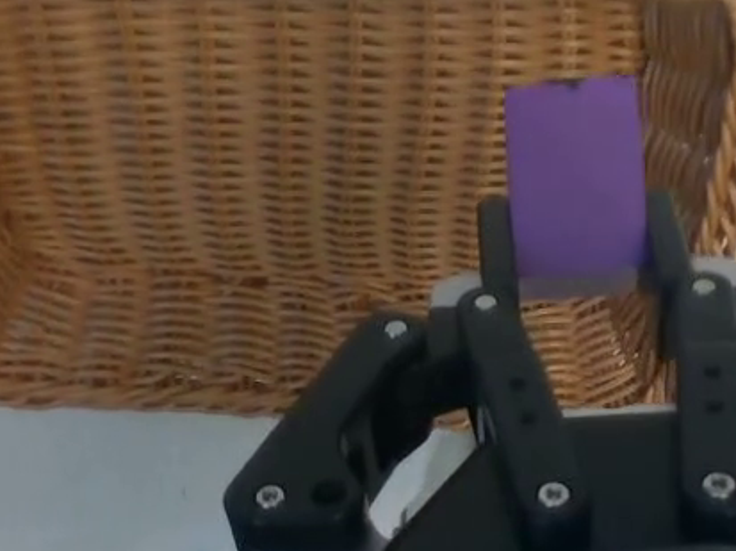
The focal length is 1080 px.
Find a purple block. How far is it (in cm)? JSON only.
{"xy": [578, 184], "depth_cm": 21.0}
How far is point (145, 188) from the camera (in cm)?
40.7
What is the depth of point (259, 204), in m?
0.411
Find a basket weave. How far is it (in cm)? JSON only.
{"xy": [141, 179], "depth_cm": 40.4}
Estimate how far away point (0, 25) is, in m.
0.367
